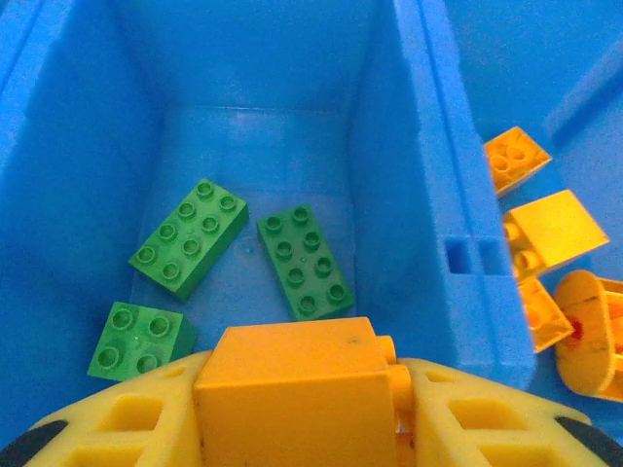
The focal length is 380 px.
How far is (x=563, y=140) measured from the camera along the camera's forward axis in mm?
267

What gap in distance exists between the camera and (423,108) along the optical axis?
13.7 centimetres

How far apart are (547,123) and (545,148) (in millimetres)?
19

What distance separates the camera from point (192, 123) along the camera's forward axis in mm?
259

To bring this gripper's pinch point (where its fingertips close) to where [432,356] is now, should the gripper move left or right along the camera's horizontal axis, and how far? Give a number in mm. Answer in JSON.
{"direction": "right", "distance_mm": 37}

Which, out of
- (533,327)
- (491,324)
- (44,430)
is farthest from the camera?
(533,327)

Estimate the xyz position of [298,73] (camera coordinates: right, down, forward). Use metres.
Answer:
(-0.005, -0.101, 0.238)

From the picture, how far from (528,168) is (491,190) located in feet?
0.49

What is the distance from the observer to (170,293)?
200mm

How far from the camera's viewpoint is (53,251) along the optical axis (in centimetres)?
14.0

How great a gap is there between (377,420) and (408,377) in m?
0.01

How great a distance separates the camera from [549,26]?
8.43 inches

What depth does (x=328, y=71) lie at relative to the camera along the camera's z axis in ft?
0.77

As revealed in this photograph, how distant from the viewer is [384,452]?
0.240 ft

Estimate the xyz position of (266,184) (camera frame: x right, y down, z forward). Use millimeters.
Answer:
(-25, -32, 245)

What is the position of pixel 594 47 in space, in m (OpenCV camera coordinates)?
(0.172, -0.112, 0.226)

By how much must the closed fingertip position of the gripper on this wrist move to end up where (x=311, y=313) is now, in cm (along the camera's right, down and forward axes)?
(0.2, 0.5, 10.1)

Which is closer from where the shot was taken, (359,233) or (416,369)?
(416,369)

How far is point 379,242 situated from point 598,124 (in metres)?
0.18

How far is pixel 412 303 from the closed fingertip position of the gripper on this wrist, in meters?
0.06

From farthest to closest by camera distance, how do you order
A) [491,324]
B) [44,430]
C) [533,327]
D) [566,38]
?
[566,38] → [533,327] → [491,324] → [44,430]

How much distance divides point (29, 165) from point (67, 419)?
9.9cm

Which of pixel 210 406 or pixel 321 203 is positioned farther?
pixel 321 203

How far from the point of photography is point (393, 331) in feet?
0.49

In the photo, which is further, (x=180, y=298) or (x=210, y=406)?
(x=180, y=298)

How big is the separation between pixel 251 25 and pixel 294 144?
77 millimetres

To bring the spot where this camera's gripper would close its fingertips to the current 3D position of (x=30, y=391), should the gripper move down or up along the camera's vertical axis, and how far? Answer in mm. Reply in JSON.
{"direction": "down", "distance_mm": 19}
